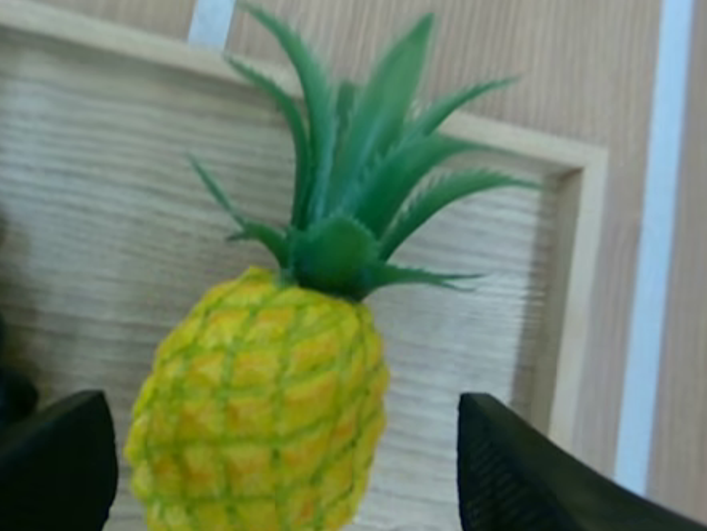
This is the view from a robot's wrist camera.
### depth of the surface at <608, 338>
0.213 meters.

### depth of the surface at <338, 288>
0.138 meters.

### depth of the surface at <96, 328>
0.180 meters.

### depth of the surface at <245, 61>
0.183 meters.

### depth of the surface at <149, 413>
0.138 meters.

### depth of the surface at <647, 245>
0.218 meters.

